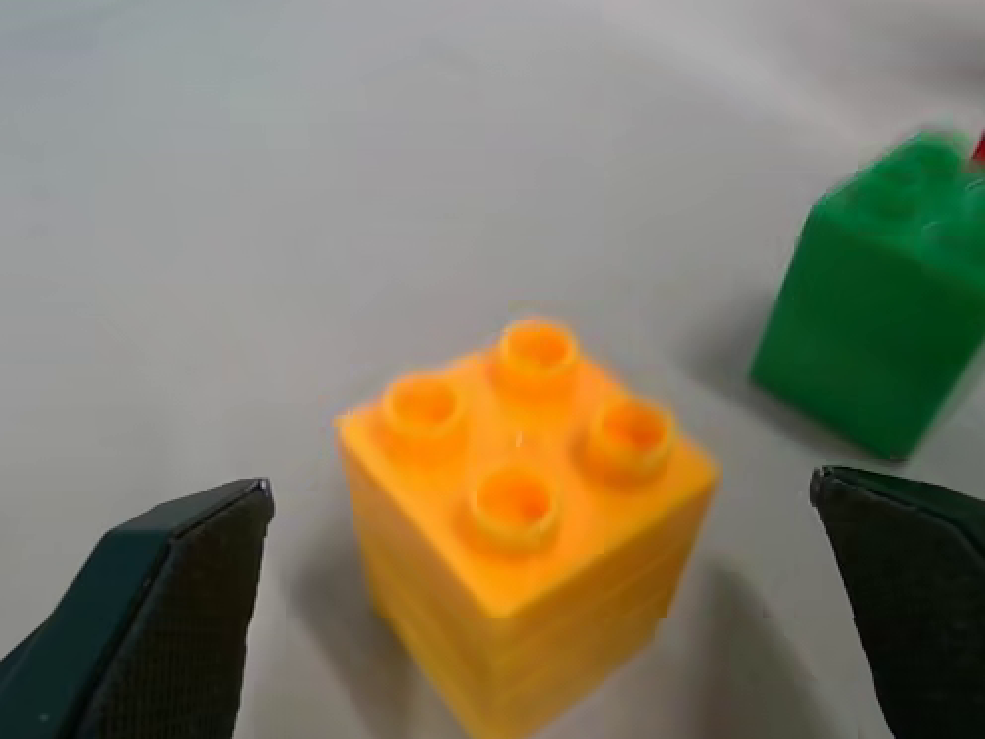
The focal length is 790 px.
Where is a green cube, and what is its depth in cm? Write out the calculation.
Pixel: (920, 261)
Edges: (812, 413), (983, 164)
Apparent size = sqrt((983 - 812)^2 + (413 - 164)^2) = 302 px
Physical size: about 4.6 cm
Distance = focal length * physical size / apparent size = 790 * 4.6 / 302 = 12.0 cm
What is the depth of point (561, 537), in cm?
8.2
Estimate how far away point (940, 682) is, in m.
0.073
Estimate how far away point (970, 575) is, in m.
0.069
